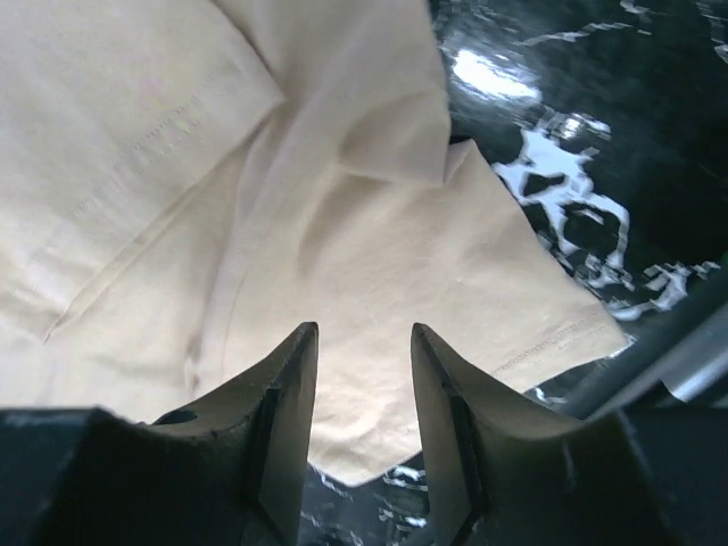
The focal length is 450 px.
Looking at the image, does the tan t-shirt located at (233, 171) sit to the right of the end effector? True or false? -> False.
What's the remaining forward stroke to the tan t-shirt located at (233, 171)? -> 6.7 centimeters.
